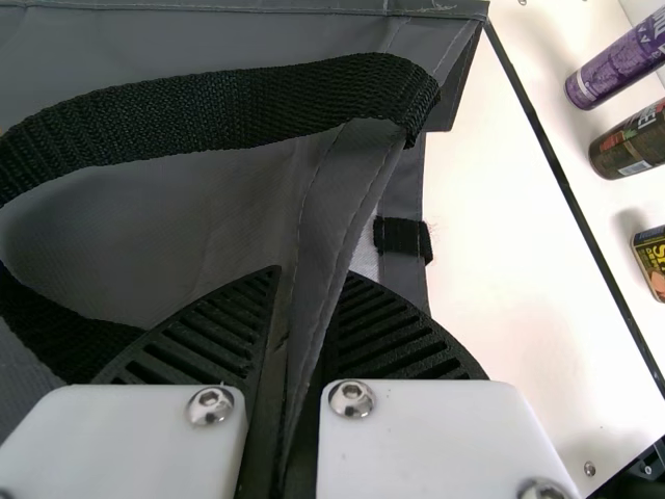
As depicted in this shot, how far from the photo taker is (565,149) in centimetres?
51.7

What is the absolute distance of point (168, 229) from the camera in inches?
7.09

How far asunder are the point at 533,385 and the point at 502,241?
0.504 feet

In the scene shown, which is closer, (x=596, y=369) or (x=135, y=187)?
(x=135, y=187)

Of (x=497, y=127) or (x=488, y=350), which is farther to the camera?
(x=497, y=127)

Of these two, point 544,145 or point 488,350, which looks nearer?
point 488,350

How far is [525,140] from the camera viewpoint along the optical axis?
497 millimetres

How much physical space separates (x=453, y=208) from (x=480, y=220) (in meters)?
0.036

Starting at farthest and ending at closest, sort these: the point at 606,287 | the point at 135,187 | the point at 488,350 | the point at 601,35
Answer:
the point at 601,35, the point at 606,287, the point at 488,350, the point at 135,187

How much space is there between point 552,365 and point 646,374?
14.1 centimetres

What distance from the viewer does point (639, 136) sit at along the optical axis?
466 millimetres

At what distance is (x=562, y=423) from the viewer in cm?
41.7

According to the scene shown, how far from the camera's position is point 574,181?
50.8 cm

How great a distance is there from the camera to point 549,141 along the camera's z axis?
0.510 m

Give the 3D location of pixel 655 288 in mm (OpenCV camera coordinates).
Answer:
(403, 57, 501)

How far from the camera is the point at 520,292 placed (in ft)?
1.443

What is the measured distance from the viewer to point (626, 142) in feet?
1.578

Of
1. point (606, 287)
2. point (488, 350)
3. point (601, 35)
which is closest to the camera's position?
point (488, 350)

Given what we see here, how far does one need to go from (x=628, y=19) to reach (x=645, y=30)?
24.7 centimetres

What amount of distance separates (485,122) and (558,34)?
0.726 feet

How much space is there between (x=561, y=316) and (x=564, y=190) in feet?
0.518

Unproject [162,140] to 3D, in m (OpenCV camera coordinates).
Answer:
(-0.058, -0.035, 0.138)

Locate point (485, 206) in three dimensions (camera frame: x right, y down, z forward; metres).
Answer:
(0.171, -0.041, 0.453)
